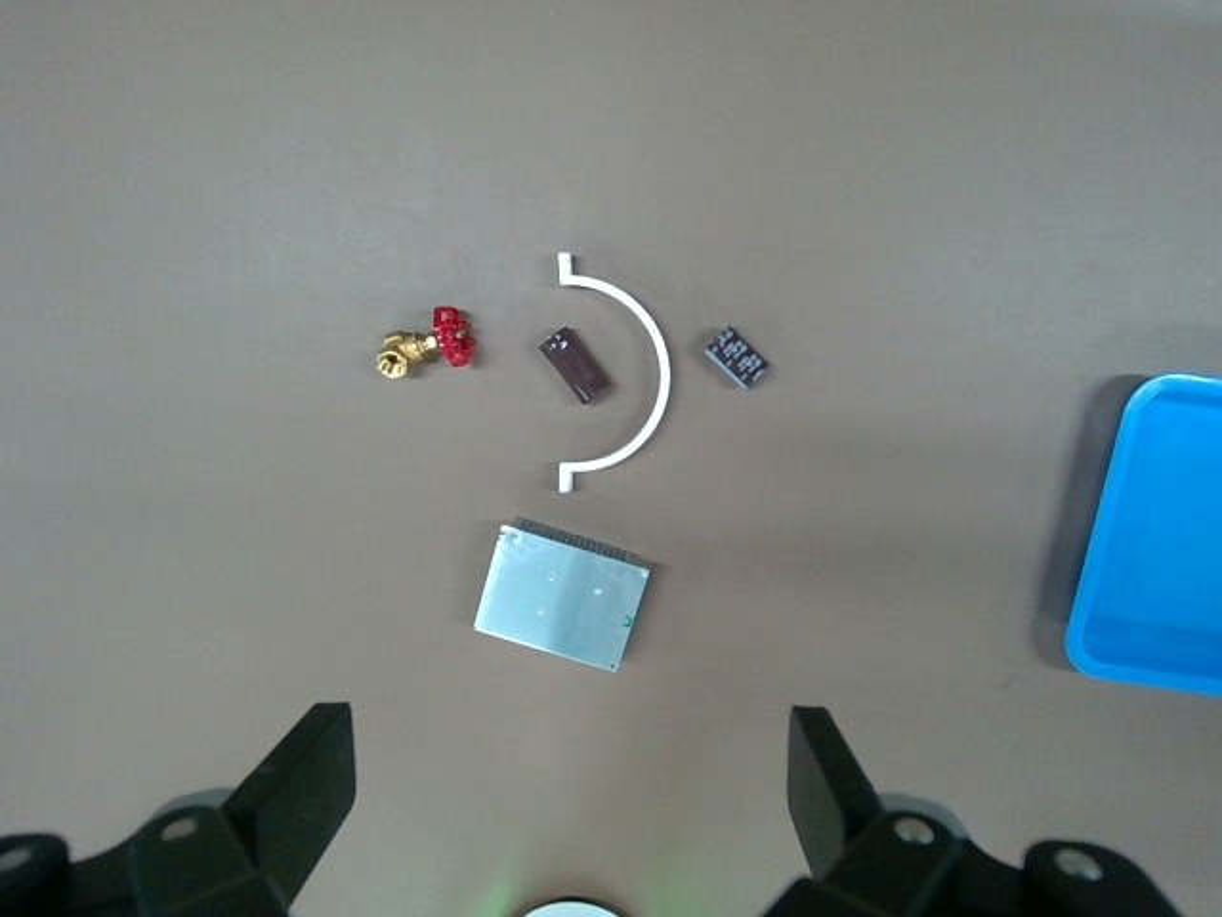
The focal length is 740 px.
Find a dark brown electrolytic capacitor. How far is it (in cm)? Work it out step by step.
Pixel: (575, 365)
Edge pixels: (552, 333), (601, 396)
Span in pixels = sqrt((601 - 552)**2 + (396 - 333)**2) = 80 px
Physical span ~ 6.7 cm
Distance from the camera = focal length * physical span / span in pixels = 740 * 6.7 / 80 = 62.0 cm
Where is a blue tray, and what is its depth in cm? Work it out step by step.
Pixel: (1150, 545)
Edge pixels: (1143, 384), (1143, 684)
Span in pixels = 684 - 384 = 300 px
Physical span ~ 25.8 cm
Distance from the camera = focal length * physical span / span in pixels = 740 * 25.8 / 300 = 63.6 cm
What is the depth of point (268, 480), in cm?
66.3
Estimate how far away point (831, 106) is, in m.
0.59
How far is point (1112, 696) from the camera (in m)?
0.66
